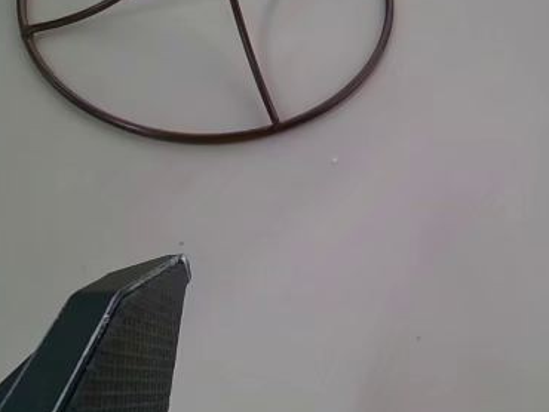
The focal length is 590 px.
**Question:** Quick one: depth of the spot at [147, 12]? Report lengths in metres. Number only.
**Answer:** 0.256

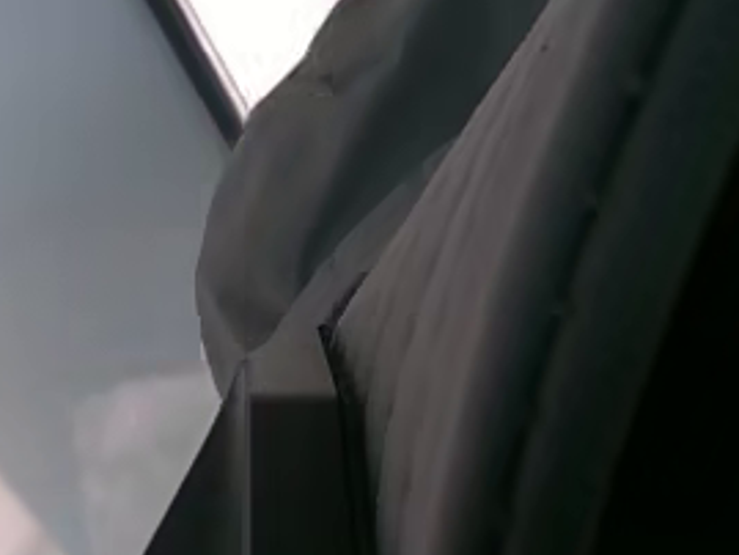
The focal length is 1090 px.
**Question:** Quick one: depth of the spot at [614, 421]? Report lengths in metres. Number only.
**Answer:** 0.065

